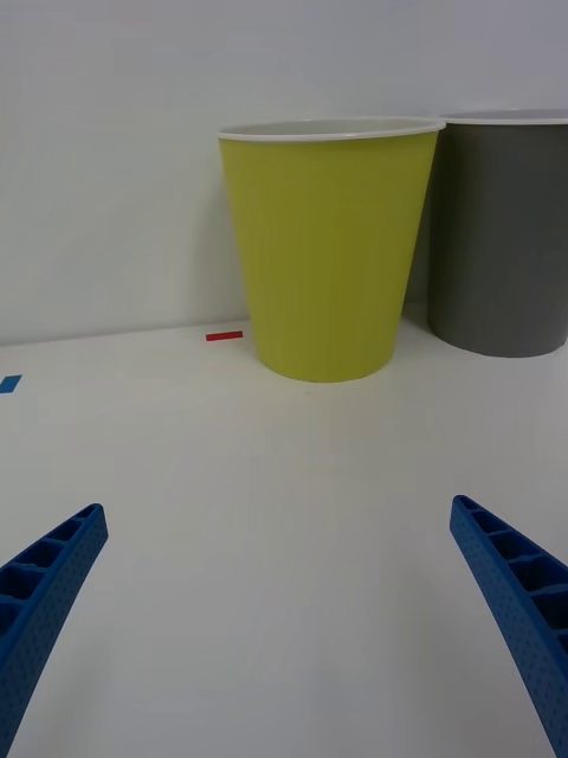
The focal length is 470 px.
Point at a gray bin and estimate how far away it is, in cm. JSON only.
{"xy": [499, 230], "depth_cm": 43.3}
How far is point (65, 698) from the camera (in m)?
0.234
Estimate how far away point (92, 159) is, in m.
0.496
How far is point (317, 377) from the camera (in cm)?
47.7
